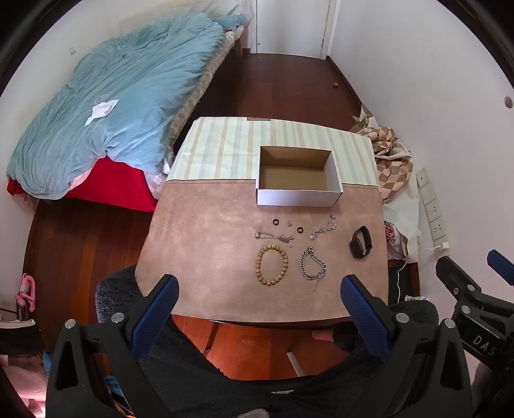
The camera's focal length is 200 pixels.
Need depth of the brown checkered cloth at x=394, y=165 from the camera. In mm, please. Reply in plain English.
Looks like 771 mm.
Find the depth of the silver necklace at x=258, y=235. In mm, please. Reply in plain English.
Somewhere near 417 mm.
